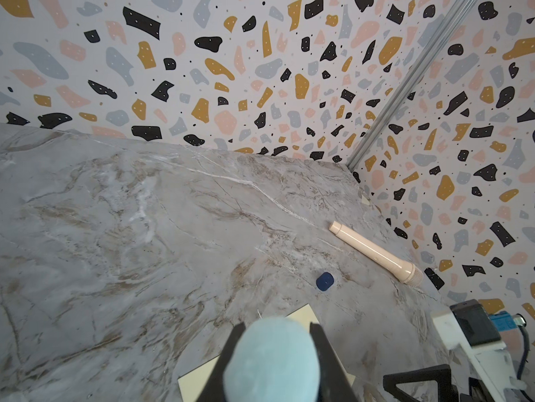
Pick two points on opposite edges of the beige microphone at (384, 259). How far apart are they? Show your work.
True size ≈ 23.8 cm
Edges: (328, 228), (422, 281)
Size in the image = √((422 − 328)² + (281 − 228)²) = 108 px
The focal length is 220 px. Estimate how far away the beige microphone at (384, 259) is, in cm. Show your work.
Distance = focal length × true size / size in the image = 220 × 23.8 / 108 = 48.5 cm
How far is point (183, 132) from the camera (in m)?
0.538
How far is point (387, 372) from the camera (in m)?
0.376
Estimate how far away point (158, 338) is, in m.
0.282
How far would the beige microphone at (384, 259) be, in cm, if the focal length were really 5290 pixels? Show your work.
Distance = focal length × true size / size in the image = 5290 × 23.8 / 108 = 1165.8 cm
